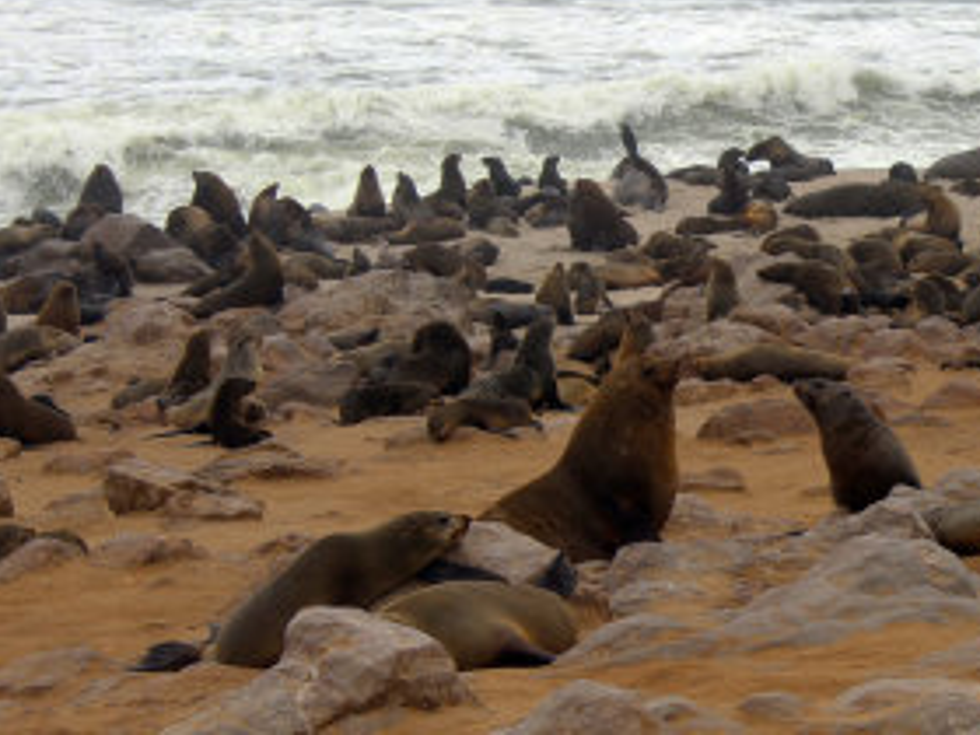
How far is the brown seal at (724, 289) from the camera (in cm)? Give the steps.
Edges: (719, 257), (719, 320)
Actual span ≈ 31.7 cm
Span in pixels = 320 - 257 = 63 px
Focal length ≈ 4750 px
Distance from the camera = focal length × actual span / span in pixels = 4750 × 31.7 / 63 = 2390.1 cm
